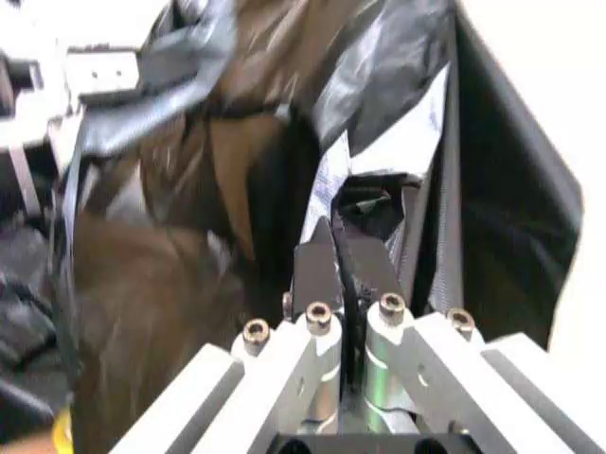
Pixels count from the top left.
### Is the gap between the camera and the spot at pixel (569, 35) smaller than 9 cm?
no

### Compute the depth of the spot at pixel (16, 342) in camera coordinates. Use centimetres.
59.9 cm or so.

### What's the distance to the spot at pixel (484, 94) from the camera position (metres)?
It's roughly 0.211 m from the lens.

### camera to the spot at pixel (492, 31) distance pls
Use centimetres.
The depth is 24.5 cm.

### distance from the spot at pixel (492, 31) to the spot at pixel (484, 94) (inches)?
approx 2.6 in

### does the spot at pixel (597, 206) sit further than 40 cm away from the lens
no

